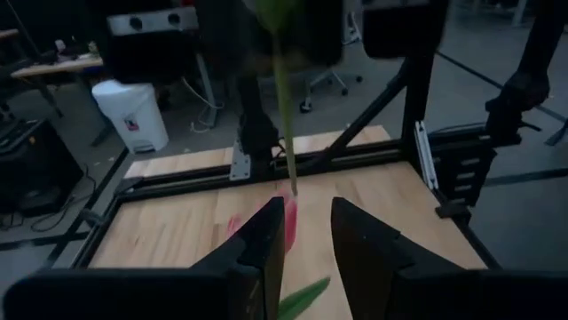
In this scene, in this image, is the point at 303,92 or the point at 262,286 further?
the point at 303,92

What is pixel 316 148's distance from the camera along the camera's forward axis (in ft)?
2.595

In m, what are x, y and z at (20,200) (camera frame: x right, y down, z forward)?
(-1.895, 0.269, 2.034)

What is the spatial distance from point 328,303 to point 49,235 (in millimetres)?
2188

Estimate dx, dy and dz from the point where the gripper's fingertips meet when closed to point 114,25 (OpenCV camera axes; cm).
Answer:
(-10.6, -9.6, 4.9)

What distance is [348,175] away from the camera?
700 mm

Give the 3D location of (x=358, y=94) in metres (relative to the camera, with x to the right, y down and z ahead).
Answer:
(0.751, -0.707, 2.988)

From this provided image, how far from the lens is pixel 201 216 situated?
646 mm

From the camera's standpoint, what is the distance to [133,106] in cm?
230.4

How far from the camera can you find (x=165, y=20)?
16.0cm

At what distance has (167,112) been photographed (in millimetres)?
3195

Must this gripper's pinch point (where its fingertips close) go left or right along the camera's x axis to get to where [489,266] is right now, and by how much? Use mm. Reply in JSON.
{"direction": "right", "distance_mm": 325}

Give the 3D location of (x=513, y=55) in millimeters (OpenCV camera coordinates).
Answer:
(2720, -1280, 3398)

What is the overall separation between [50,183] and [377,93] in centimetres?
291.8

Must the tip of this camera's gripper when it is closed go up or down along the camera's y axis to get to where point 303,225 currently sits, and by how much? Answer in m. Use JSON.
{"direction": "down", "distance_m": 0.109}

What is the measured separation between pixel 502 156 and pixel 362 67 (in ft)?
7.036

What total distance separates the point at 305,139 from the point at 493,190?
1496mm

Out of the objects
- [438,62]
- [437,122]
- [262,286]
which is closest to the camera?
[262,286]

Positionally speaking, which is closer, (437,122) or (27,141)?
(27,141)

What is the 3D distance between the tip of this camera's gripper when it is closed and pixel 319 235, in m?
0.476

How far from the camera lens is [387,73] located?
3399 mm

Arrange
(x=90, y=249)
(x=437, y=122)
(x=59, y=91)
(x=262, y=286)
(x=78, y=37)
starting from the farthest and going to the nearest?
(x=59, y=91)
(x=78, y=37)
(x=437, y=122)
(x=90, y=249)
(x=262, y=286)

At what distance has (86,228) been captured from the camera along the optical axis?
189.8cm

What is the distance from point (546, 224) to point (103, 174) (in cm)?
303.4

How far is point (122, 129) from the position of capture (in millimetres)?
2473

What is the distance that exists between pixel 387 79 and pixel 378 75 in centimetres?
18.2

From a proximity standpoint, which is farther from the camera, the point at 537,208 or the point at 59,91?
the point at 59,91
